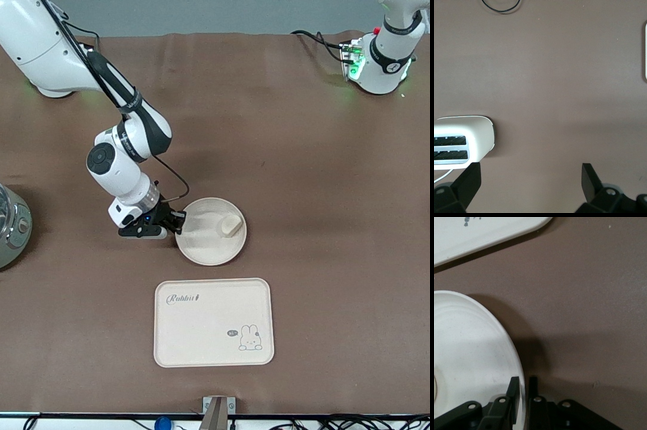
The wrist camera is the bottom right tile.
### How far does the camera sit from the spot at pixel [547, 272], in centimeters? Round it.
16cm

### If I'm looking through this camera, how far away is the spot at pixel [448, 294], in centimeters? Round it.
17cm

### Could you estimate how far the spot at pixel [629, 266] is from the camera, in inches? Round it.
5in

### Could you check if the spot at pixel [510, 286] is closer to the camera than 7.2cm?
no

